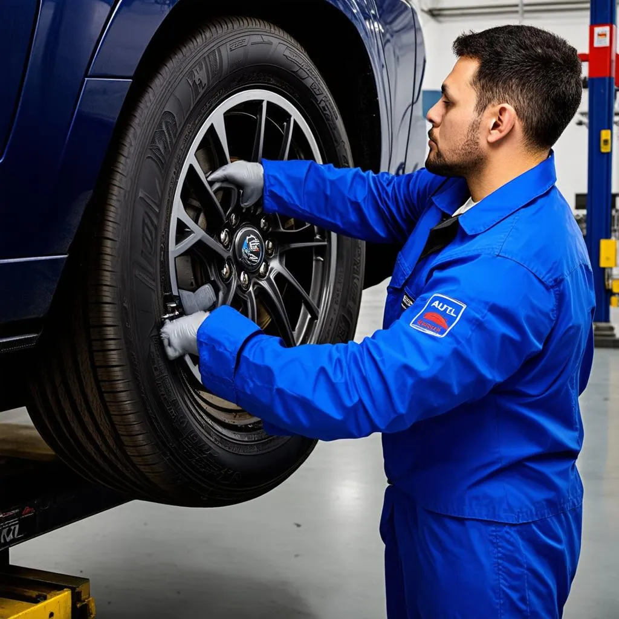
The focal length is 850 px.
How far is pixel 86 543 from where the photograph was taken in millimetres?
2492

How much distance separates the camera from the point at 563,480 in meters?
1.48

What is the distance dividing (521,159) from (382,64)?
67 centimetres

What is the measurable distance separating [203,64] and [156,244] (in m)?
0.31

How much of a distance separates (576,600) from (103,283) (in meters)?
1.56

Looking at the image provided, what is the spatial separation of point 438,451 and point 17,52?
2.94 feet

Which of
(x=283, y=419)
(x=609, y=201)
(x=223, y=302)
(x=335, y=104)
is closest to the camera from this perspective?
(x=283, y=419)

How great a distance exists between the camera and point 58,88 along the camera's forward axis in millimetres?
1101

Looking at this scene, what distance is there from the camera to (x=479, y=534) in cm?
140

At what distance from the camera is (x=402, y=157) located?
7.29 feet

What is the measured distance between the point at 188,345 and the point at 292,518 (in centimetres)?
144

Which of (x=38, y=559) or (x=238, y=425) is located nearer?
(x=238, y=425)

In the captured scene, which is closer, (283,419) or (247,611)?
(283,419)

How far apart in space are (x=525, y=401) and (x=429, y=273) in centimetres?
26

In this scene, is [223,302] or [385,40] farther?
[385,40]

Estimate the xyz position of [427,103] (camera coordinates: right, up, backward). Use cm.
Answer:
(161, 282, -1165)

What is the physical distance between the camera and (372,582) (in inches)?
87.9

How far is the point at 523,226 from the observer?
4.42 feet

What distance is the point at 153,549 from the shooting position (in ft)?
8.00

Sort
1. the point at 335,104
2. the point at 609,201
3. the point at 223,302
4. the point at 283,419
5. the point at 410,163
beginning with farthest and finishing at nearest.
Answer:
the point at 609,201, the point at 410,163, the point at 335,104, the point at 223,302, the point at 283,419

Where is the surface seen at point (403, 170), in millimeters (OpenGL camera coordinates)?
(244, 361, -2217)

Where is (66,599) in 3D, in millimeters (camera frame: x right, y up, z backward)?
(-441, -526, -1545)

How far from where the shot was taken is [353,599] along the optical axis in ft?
7.02
